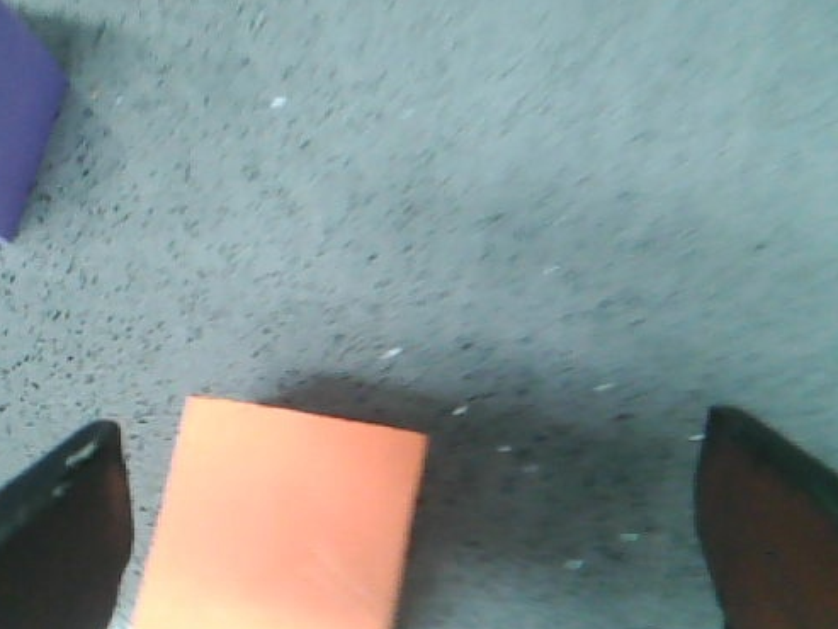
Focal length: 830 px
| left-right and up-down from the gripper's centerline to the orange cube | 3.4 cm left, then 6.3 cm down |
| the orange cube approach depth from the gripper tips | 5.5 cm |
